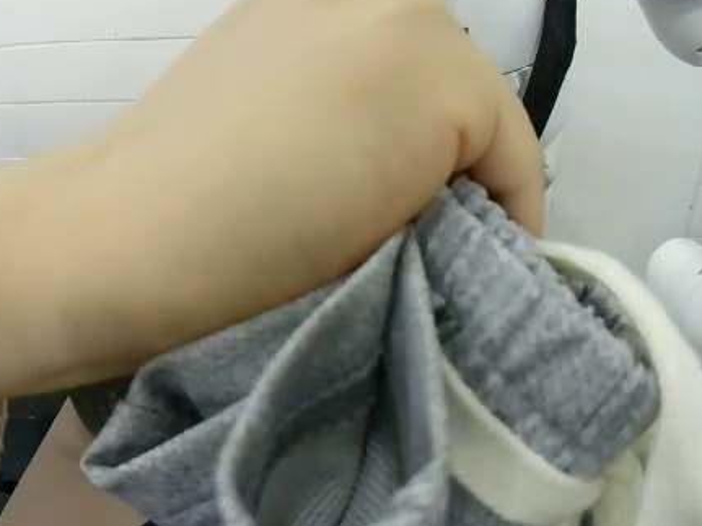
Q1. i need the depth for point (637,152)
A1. It's 1621 millimetres away.

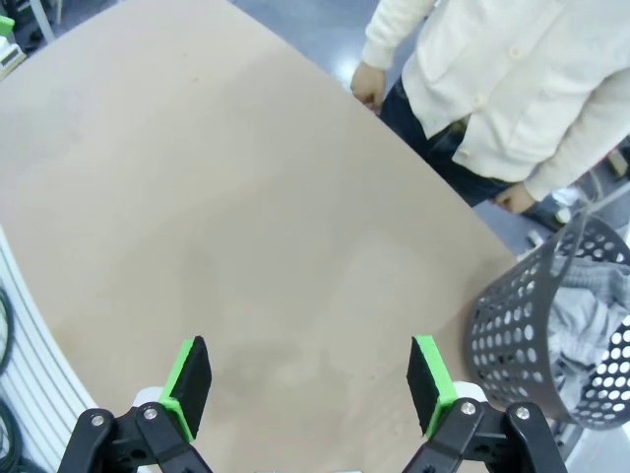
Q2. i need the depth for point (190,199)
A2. It's 462 millimetres away.

